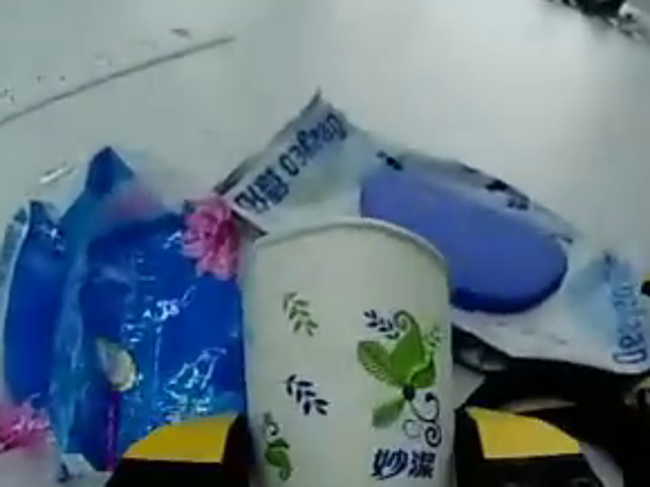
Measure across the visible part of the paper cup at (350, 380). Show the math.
Real span ≈ 5.1 cm
Opposite edges: (247, 383), (449, 378)
Apparent span = sqrt((449 - 247)^2 + (383 - 378)^2) = 202 px
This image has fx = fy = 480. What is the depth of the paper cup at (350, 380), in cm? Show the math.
Distance = focal length * real span / apparent span = 480 * 5.1 / 202 = 12.1 cm
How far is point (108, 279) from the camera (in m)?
0.156
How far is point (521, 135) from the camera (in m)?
0.340
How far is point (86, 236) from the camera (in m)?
0.157
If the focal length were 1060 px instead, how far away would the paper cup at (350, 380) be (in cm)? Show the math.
Distance = focal length * real span / apparent span = 1060 * 5.1 / 202 = 26.8 cm
